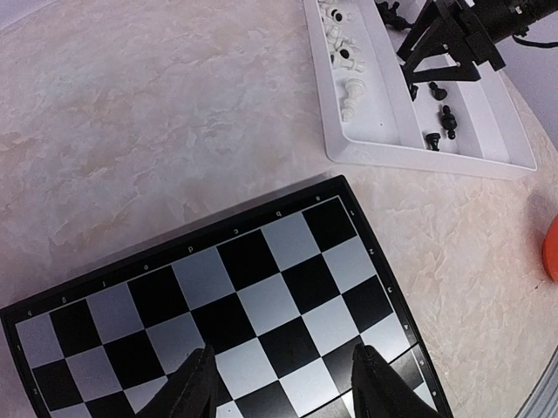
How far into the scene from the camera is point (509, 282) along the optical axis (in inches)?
10.12

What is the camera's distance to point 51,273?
7.01 inches

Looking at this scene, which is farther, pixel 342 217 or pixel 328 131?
pixel 328 131

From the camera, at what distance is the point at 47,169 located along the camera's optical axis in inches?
7.86

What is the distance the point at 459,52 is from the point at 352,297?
23.6cm

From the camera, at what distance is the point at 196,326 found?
17.6cm

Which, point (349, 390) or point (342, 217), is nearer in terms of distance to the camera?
point (349, 390)

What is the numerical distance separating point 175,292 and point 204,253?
0.03 metres

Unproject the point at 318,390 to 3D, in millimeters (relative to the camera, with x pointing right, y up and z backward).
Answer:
(25, -119, -177)

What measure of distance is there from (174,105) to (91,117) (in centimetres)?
7.4

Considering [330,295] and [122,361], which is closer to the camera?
[122,361]

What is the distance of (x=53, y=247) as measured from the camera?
18.4 cm

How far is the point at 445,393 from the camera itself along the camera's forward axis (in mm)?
208

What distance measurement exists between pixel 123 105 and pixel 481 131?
1.287 feet

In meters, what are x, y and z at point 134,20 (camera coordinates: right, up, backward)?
(-0.157, 0.204, -0.264)

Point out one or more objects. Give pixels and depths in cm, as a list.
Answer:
- board (261,287): 19.2 cm

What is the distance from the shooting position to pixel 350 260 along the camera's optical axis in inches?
8.30

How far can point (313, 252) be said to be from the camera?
0.679 feet
